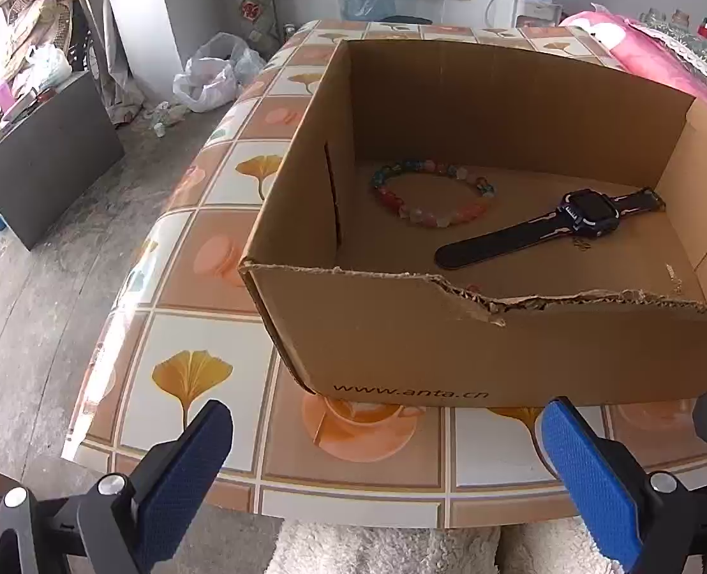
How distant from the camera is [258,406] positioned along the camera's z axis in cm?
20.5

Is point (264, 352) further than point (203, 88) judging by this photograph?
No

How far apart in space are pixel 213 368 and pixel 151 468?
152mm

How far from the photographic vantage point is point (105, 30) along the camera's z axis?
3.884ft

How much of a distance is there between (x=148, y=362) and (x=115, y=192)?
1.237 meters

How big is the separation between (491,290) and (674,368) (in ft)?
0.413

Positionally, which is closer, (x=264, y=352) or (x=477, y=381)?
(x=477, y=381)

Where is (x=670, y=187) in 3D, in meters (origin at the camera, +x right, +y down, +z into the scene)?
(0.286, -0.094, 0.262)

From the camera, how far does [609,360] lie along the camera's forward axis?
137mm

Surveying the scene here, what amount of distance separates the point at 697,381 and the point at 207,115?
166.5 centimetres

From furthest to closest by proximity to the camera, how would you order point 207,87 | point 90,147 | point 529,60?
point 207,87
point 90,147
point 529,60

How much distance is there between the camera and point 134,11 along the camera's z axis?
3.782ft

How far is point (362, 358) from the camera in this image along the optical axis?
15.6cm

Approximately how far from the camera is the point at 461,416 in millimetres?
194

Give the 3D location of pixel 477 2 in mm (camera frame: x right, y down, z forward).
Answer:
(600, -1479, 1558)

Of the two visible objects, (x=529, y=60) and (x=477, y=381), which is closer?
(x=477, y=381)

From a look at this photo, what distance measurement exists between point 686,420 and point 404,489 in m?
0.184

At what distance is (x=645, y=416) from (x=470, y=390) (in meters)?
0.121

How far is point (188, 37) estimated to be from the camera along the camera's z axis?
1.362m

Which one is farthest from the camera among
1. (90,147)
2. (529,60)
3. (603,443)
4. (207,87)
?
(207,87)

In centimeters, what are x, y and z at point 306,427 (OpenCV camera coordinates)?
(-2.6, 7.4, 19.7)

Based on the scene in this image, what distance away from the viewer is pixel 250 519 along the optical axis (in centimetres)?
59.1

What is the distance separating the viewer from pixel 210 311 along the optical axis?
24.5 cm
